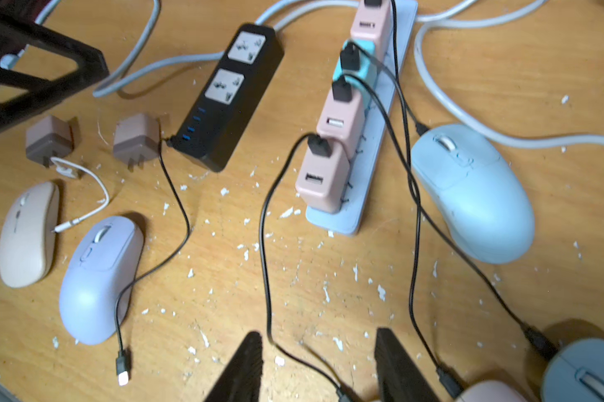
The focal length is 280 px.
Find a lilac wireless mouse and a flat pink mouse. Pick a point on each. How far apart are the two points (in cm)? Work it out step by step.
Lilac wireless mouse: at (101, 279), depth: about 25.2 cm
Flat pink mouse: at (28, 232), depth: about 29.9 cm
Difference in the image plane: about 11.8 cm
Depth difference = 29.9 - 25.2 = 4.7 cm
Straight-line distance = sqrt(difference in the image plane^2 + depth difference^2) = sqrt(11.8^2 + 4.7^2) = 12.7 cm
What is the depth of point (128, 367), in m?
0.25
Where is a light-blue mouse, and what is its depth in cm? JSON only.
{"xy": [475, 192], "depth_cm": 20.2}
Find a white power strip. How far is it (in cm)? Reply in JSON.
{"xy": [339, 215], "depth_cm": 22.5}
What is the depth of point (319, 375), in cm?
21.5
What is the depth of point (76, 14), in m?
0.47
